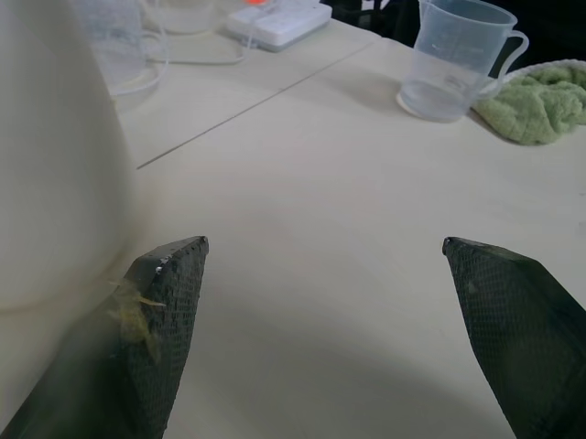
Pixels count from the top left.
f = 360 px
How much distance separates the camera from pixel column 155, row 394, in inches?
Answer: 2.5 inches
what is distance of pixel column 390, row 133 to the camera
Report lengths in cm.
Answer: 38.3 centimetres
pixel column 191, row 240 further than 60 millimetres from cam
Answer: yep
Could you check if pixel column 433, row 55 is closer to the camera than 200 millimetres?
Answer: nope
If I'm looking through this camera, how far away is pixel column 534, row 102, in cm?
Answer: 39.5 centimetres
